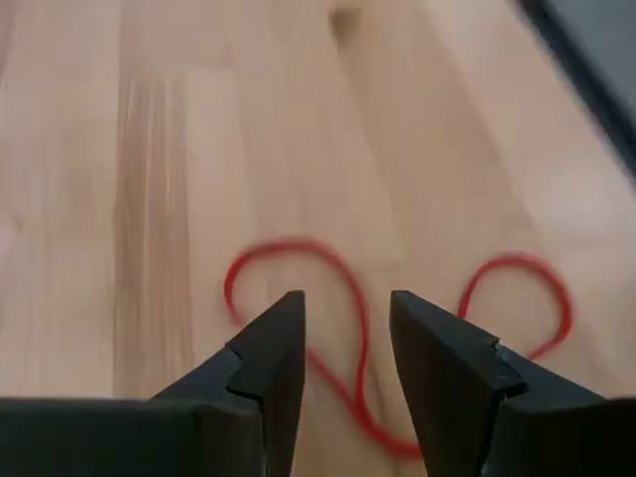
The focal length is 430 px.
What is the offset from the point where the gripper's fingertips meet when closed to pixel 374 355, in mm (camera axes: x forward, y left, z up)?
(14, -8, -14)

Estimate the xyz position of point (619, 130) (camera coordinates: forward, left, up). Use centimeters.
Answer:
(17.0, -11.8, 4.2)

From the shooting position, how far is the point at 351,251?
140 mm

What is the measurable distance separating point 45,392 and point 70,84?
4.86 inches

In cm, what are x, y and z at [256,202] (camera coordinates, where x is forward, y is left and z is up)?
(14.8, 2.1, 1.3)

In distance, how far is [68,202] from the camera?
14.6 cm

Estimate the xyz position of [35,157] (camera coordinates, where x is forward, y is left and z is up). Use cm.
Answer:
(15.5, 10.4, 3.0)

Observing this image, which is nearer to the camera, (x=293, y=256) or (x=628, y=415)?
(x=628, y=415)

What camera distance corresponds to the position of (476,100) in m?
0.175

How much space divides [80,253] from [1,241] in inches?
1.07

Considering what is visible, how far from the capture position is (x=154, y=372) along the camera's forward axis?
119mm

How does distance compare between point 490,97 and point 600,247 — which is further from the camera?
point 490,97

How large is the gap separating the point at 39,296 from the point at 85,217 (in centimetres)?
2.9

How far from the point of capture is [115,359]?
0.120 meters

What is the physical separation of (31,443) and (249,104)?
0.503 ft

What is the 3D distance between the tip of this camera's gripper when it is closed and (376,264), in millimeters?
33

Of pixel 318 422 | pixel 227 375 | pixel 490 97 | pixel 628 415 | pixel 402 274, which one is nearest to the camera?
pixel 628 415

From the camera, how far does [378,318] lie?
0.129 metres

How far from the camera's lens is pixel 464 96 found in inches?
6.92

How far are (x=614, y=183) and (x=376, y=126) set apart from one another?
0.290ft

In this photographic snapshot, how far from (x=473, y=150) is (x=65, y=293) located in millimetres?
149

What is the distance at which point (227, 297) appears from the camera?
131 mm

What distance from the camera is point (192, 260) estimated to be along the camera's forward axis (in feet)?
0.448

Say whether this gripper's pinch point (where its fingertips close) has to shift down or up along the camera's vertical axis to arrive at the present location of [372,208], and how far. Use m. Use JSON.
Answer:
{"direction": "up", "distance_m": 0.030}

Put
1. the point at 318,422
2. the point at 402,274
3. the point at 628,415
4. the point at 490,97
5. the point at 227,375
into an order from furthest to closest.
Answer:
the point at 490,97
the point at 402,274
the point at 318,422
the point at 227,375
the point at 628,415

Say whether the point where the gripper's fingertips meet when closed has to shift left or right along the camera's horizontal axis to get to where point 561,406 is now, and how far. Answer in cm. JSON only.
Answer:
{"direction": "right", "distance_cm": 2.4}

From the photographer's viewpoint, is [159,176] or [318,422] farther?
[159,176]
